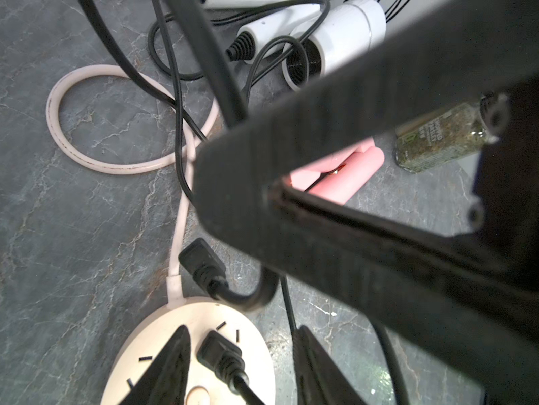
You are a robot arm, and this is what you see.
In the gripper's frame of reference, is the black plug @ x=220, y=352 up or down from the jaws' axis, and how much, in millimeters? down 48 millimeters
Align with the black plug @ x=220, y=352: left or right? left
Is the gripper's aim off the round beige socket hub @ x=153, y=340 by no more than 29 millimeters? no
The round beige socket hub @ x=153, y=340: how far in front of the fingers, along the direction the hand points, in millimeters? 27 millimeters
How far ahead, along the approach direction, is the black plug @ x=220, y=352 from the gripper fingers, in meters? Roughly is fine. 0.02 meters
